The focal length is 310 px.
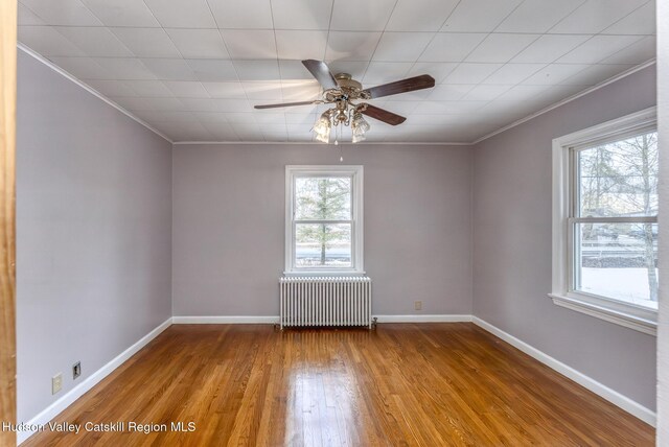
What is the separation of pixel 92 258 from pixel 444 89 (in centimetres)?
325

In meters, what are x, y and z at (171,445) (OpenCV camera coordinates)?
(-1.00, 1.36, 1.93)

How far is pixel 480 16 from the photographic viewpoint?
5.55 feet

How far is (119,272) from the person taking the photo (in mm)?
3006

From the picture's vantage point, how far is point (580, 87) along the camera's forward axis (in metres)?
2.54

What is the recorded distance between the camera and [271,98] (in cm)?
275

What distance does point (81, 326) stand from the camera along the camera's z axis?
246cm

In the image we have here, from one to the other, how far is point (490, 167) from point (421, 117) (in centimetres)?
130

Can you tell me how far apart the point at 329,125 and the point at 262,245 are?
2311 millimetres

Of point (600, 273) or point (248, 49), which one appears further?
point (600, 273)

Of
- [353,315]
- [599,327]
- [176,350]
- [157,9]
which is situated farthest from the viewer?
[353,315]

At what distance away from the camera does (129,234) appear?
317cm

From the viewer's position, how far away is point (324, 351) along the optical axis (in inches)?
131

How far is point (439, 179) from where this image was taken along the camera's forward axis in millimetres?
4332

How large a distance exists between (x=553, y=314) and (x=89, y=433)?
379 centimetres

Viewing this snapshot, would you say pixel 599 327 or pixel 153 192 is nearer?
pixel 599 327

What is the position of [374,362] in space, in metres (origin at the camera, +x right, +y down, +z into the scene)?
(0.39, 1.36, 3.06)

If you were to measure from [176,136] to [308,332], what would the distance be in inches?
116

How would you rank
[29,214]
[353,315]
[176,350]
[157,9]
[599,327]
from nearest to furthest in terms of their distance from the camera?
[157,9], [29,214], [599,327], [176,350], [353,315]

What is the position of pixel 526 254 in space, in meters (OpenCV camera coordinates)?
(2.03, 0.33, 3.33)

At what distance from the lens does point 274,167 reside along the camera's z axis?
4.23 metres

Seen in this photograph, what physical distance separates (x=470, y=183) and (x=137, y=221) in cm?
414
